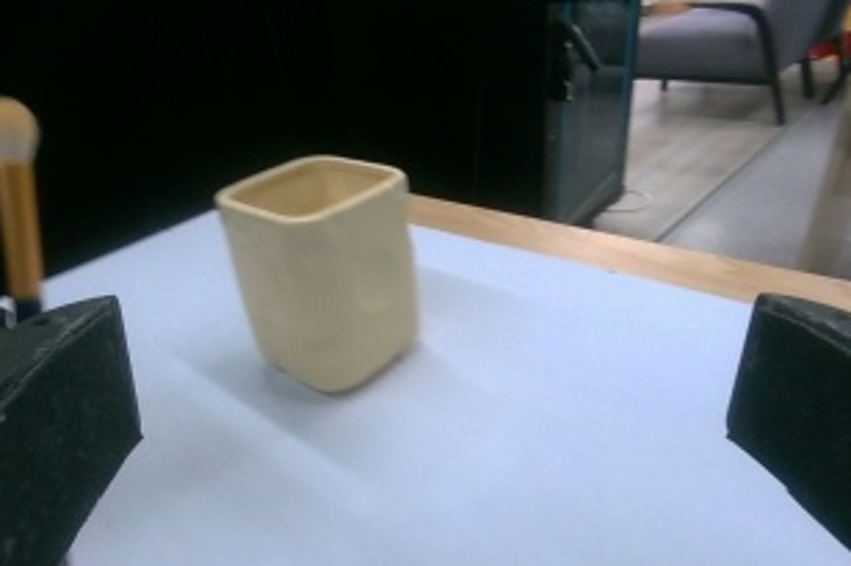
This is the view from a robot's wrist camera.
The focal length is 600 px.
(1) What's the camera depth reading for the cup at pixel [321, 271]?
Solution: Around 29.7 centimetres.
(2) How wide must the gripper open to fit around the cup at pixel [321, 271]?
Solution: Approximately 9.7 centimetres.
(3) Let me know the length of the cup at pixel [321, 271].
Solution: around 13.8 centimetres
